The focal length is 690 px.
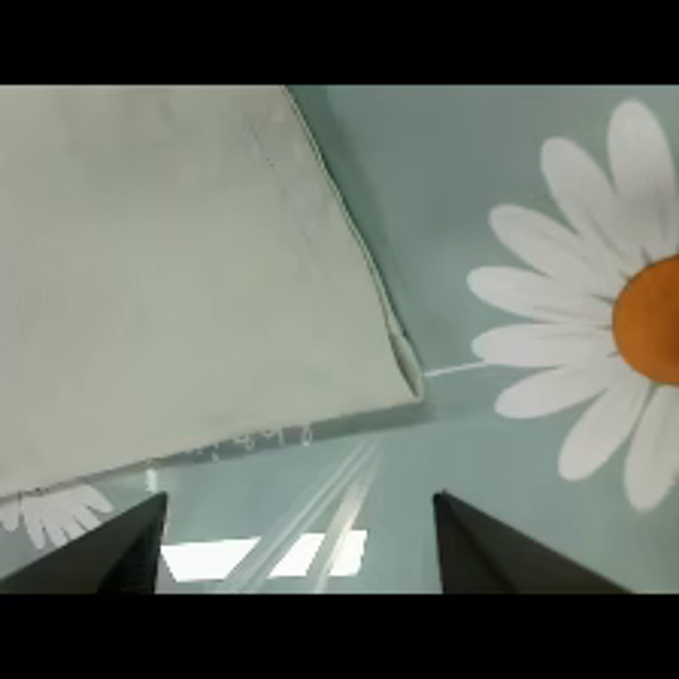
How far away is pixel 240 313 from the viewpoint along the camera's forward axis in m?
0.256

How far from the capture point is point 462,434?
0.237 metres

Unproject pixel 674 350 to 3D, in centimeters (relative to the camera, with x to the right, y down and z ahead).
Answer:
(10.3, -0.7, 19.0)

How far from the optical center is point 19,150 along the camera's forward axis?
27.4cm

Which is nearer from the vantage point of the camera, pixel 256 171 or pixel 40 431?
pixel 256 171

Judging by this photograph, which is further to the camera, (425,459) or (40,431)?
(40,431)

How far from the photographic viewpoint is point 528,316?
0.688 ft

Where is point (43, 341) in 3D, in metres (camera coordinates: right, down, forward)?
(-0.110, -0.016, 0.306)

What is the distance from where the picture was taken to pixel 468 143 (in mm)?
199

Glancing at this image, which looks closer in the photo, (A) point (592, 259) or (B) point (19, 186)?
(A) point (592, 259)

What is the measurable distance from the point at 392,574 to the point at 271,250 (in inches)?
5.30

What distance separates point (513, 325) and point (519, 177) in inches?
1.74

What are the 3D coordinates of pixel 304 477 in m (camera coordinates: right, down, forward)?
(0.004, 0.040, 0.276)

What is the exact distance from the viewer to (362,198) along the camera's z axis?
8.65 inches

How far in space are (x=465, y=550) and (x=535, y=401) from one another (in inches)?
2.73

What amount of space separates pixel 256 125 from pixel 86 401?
148 millimetres

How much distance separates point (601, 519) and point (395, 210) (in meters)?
0.120

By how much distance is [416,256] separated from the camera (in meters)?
0.219

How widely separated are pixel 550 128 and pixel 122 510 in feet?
0.801

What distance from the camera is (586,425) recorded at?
0.705 feet

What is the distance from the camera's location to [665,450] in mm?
207
